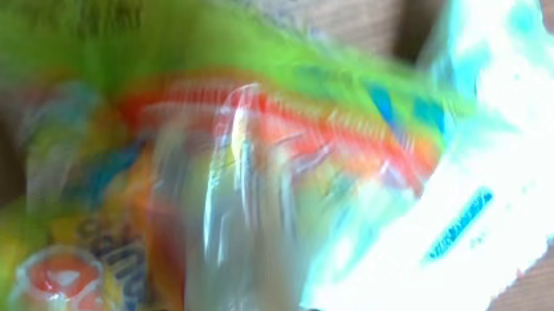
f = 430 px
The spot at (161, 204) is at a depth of 10.5 centimeters.
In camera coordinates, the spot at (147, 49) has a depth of 10.4 centimeters.
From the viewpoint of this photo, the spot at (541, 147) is 12.1 centimeters away.
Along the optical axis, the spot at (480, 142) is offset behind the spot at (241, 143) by 2.2 centimeters.
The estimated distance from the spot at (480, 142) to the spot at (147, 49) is 9.1 centimeters.
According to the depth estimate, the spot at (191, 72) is 10.1 centimeters from the camera.
